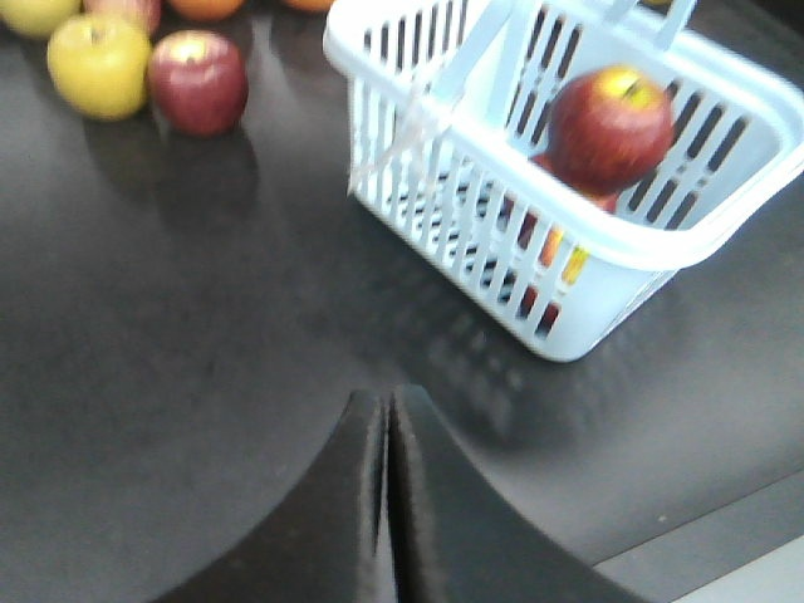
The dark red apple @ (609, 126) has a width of 7 centimetres.
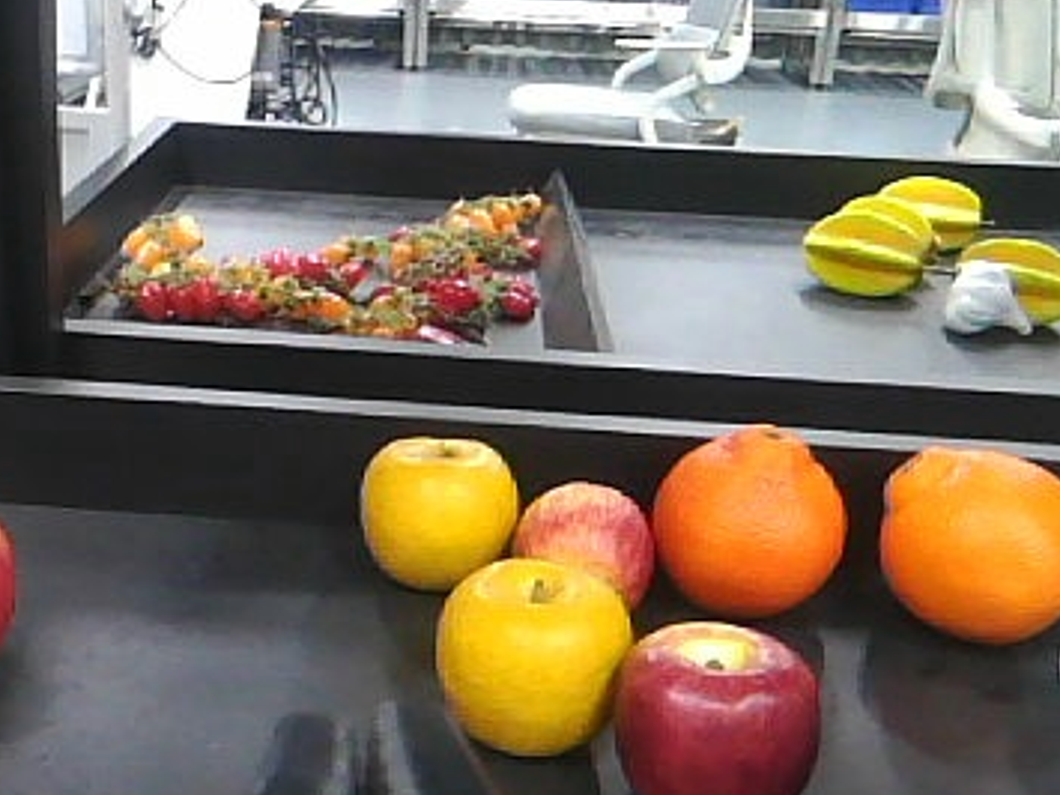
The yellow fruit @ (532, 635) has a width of 8 centimetres.
